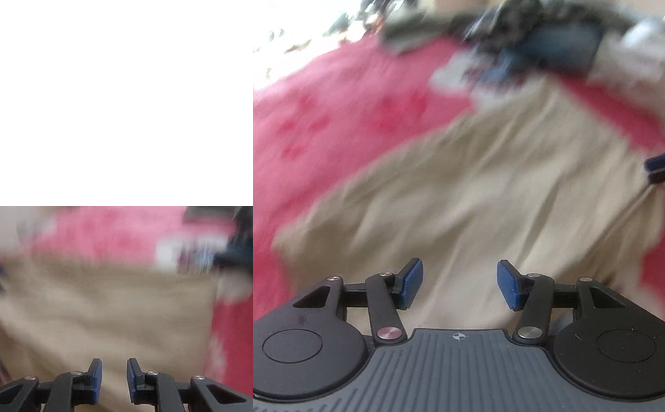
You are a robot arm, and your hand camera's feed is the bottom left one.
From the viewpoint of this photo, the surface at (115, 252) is 42 centimetres away.
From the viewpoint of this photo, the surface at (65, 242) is 49 centimetres away.
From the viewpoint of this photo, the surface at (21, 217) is 130 centimetres away.
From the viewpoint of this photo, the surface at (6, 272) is 36 centimetres away.
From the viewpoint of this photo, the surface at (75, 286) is 31 centimetres away.
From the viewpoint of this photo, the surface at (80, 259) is 36 centimetres away.
